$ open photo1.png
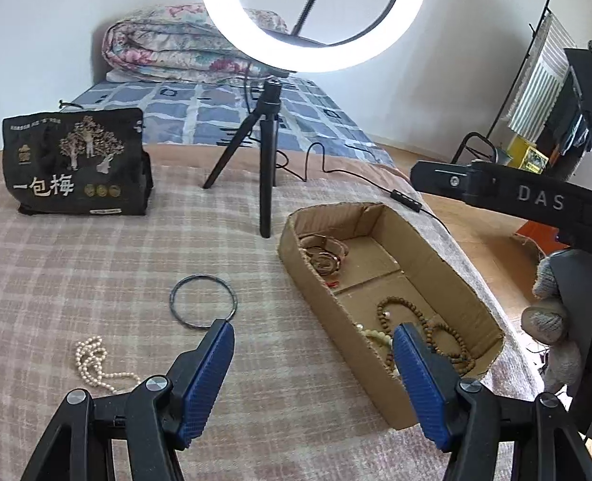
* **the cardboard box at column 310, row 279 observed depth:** 29.1 centimeters
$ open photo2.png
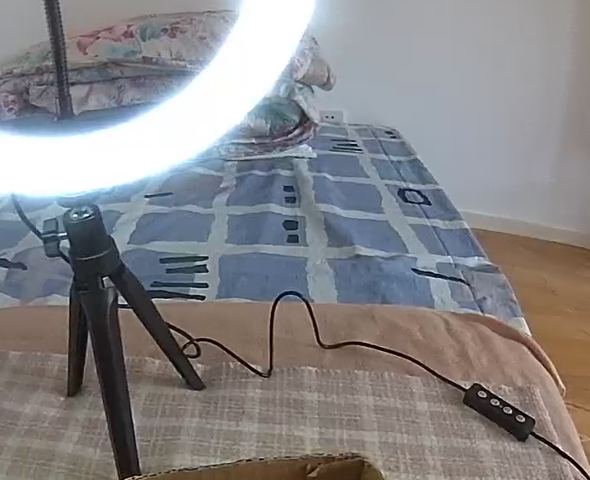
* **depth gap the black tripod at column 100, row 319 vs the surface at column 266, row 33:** 6.9 centimeters
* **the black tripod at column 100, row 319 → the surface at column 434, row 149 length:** 145.7 centimeters
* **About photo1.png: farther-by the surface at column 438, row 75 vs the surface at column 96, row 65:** 78.4 centimeters
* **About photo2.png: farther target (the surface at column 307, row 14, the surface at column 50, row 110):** The surface at column 50, row 110
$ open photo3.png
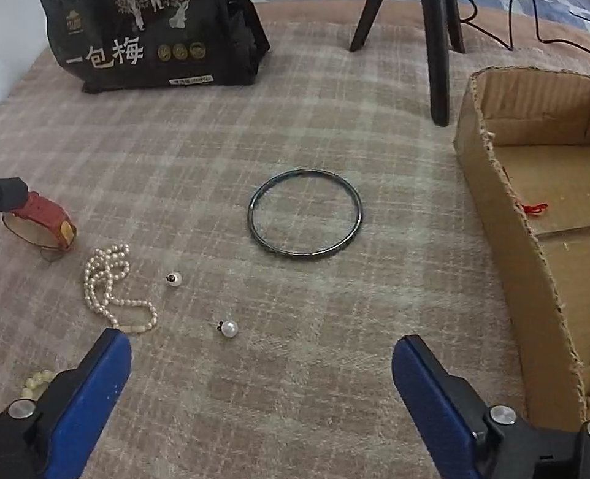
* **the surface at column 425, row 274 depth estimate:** 19.9 centimeters
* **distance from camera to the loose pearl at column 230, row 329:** 19.0 centimeters
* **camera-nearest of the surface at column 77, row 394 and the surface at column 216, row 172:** The surface at column 77, row 394
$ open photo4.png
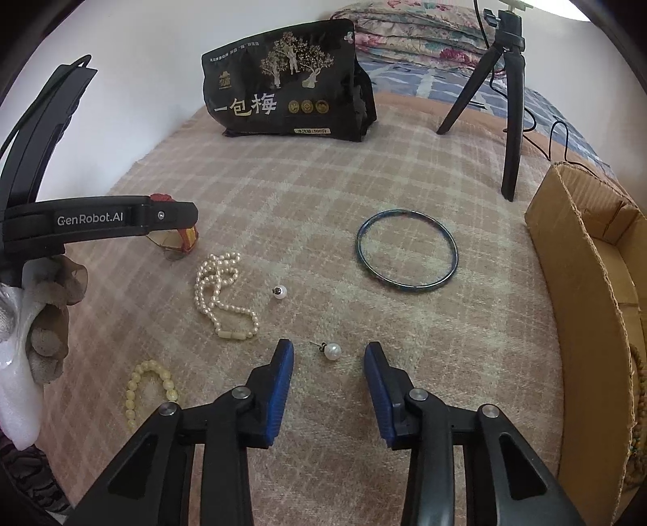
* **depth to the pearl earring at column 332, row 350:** 12.5 centimeters
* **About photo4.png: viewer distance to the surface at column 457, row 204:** 17.7 centimeters
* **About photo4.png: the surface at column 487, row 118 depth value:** 27.7 centimeters
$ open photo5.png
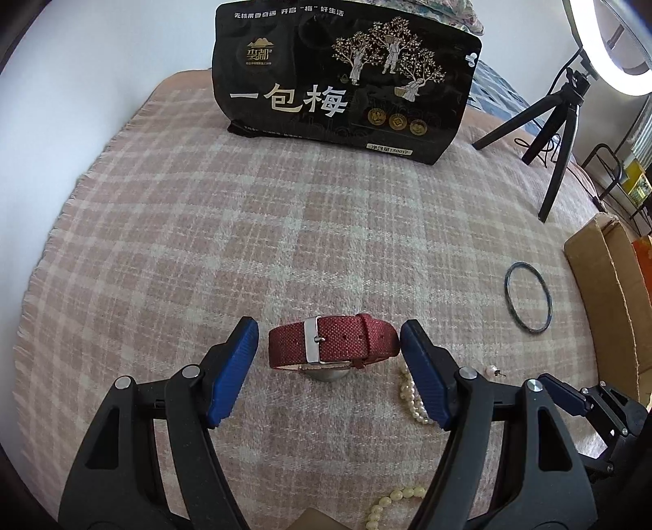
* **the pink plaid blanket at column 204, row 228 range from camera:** 17.3 centimeters
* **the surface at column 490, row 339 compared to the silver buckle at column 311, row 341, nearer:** The silver buckle at column 311, row 341
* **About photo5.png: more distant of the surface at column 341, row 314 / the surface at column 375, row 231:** The surface at column 375, row 231
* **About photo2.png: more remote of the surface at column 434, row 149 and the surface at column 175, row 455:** The surface at column 434, row 149
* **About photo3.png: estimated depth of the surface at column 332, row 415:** 16.4 centimeters
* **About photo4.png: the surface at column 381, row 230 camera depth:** 17.0 centimeters
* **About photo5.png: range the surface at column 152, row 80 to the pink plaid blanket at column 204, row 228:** 35.1 centimeters
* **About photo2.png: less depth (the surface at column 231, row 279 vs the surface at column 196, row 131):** The surface at column 196, row 131
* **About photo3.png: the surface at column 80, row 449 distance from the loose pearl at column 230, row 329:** 12.7 centimeters
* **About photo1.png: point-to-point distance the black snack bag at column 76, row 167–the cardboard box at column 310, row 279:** 32.7 centimeters
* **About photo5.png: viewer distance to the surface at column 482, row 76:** 63.3 centimeters
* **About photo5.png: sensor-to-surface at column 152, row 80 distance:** 26.5 centimeters
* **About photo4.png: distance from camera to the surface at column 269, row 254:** 17.1 centimeters
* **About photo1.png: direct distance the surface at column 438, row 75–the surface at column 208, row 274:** 197.6 centimeters
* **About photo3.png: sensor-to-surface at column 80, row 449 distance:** 6.3 centimeters
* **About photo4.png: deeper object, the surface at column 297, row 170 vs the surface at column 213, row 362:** The surface at column 297, row 170
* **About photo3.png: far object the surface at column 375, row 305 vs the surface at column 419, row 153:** The surface at column 419, row 153
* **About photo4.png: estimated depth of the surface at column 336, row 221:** 17.9 centimeters
